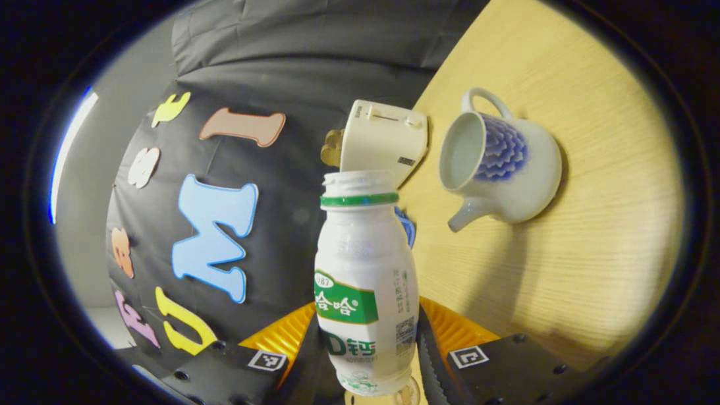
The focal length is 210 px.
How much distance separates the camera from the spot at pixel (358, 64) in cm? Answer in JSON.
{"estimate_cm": 64.9}
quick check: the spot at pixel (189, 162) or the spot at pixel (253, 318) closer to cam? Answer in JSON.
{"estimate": "spot at pixel (253, 318)"}
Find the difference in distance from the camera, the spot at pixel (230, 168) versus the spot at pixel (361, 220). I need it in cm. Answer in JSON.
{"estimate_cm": 44.6}
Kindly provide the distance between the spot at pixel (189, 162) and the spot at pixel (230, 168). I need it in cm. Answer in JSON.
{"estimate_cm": 18.6}
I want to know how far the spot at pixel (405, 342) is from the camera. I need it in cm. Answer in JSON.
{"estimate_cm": 9.0}
